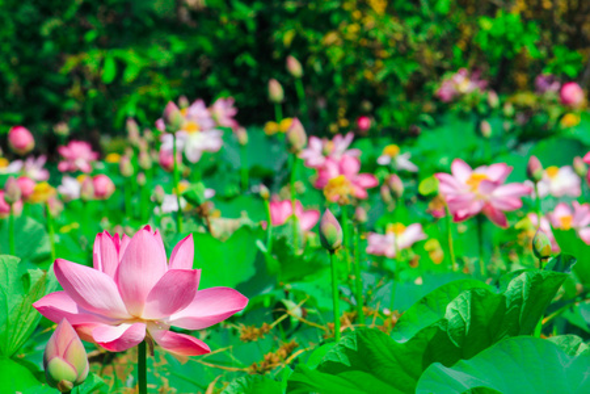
[INFO] the pink lotus flower at [138, 294] len (cm): 21
[INFO] the pink lotus flower at [138, 294] observed depth (cm): 105
